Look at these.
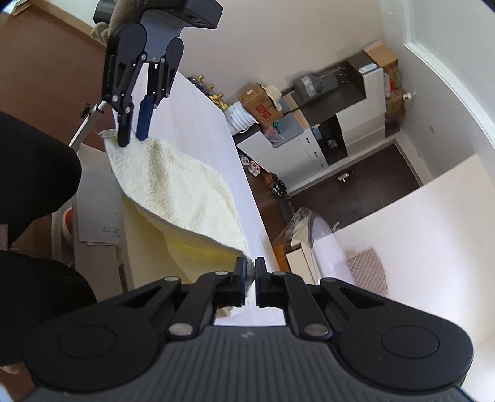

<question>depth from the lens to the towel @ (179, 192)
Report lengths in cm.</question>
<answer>27.1 cm</answer>
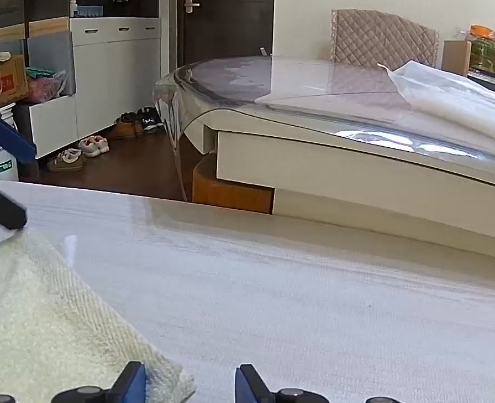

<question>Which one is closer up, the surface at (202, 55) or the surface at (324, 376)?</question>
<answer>The surface at (324, 376)</answer>
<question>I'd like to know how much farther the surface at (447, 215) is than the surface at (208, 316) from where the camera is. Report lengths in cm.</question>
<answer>7.1 cm</answer>
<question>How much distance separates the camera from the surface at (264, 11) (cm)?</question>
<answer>297.0 cm</answer>
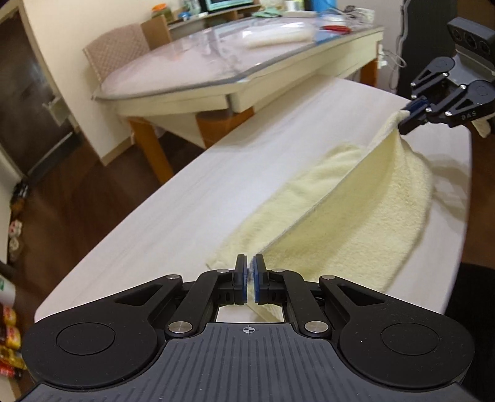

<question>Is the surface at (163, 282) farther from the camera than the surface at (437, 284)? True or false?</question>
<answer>False</answer>
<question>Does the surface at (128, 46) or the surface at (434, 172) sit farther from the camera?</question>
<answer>The surface at (128, 46)</answer>
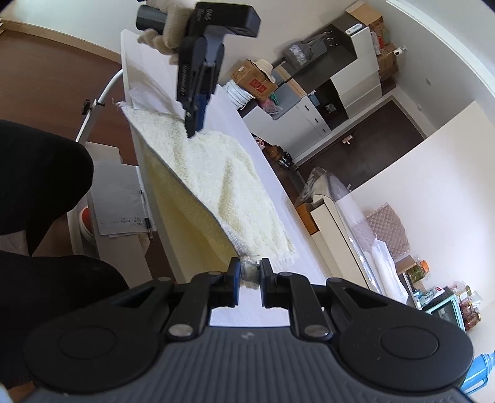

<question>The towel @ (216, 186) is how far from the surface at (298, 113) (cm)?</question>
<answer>259.1 cm</answer>
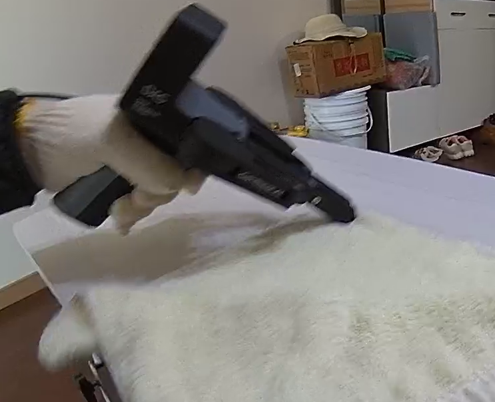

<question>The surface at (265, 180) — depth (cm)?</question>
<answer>33.3 cm</answer>
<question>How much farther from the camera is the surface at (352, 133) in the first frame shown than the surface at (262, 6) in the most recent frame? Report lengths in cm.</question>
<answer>54.1 cm</answer>
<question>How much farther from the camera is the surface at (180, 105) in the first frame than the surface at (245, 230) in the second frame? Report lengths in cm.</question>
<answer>12.3 cm</answer>
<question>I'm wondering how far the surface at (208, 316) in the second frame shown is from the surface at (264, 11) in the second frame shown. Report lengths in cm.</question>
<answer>316.5 cm</answer>
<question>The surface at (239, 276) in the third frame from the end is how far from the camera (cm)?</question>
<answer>10.6 cm</answer>
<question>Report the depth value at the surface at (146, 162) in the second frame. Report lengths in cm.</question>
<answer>239.6 cm</answer>
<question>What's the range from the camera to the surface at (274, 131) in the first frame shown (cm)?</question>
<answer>236.5 cm</answer>
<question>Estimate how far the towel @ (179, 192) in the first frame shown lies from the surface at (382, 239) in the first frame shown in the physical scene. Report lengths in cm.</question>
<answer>184.4 cm</answer>
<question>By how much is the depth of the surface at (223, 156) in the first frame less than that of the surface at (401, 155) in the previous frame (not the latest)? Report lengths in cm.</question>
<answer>223.2 cm</answer>
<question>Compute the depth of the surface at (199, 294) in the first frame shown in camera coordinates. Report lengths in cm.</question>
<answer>7.6 cm</answer>
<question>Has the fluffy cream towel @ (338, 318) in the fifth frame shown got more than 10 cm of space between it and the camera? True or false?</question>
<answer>True</answer>
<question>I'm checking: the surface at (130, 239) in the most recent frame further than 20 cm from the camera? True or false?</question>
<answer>True</answer>
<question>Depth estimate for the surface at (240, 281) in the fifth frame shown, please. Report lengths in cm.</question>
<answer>30.5 cm</answer>
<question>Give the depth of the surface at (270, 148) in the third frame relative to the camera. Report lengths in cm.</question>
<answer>33.9 cm</answer>
